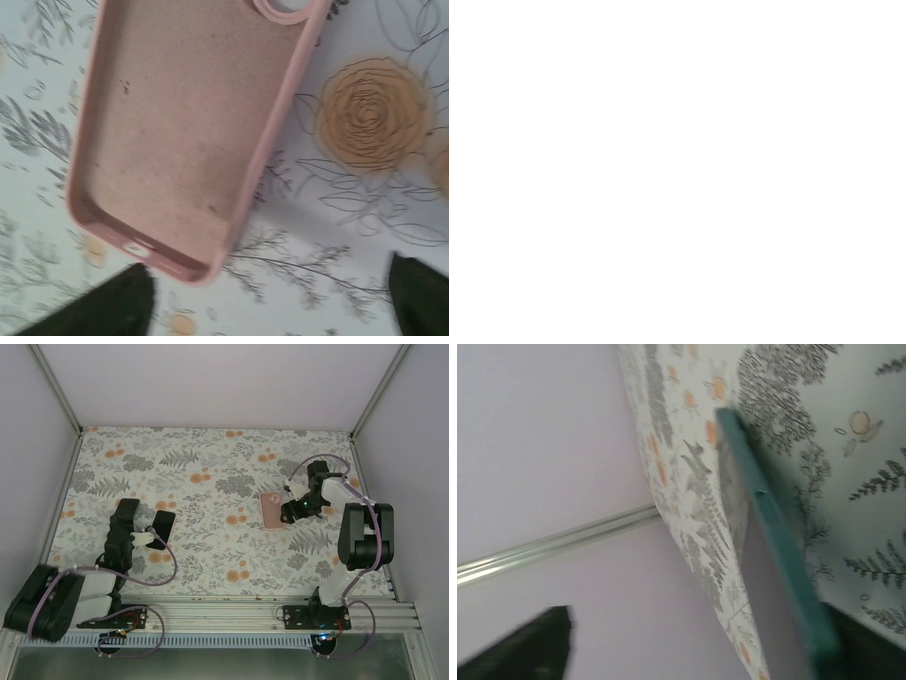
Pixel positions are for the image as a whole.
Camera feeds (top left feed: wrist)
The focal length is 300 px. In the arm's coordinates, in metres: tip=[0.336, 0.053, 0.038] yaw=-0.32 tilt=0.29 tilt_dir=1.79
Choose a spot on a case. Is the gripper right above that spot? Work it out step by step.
Case: at (182, 127)
Spot straight below the gripper: (289, 238)
Offset right in the image ≈ -0.043 m
Offset up in the image ≈ 0.046 m
Image right, in the arm's axes = (cos(yaw), sin(yaw)) = (cos(-0.32), sin(-0.32)) = (0.949, -0.315)
Image up, in the arm's axes = (-sin(yaw), cos(yaw)) = (0.315, 0.949)
Move = offset right * image right + offset up * image up = -0.043 * (0.949, -0.315) + 0.046 * (0.315, 0.949) = (-0.026, 0.057) m
Target = tip + move = (0.336, 0.053) + (-0.026, 0.057) = (0.310, 0.110) m
Distance to move = sqrt((-0.026)^2 + 0.057^2) = 0.063 m
Lined up (within 0.02 m)? 0.063 >= 0.02, so no
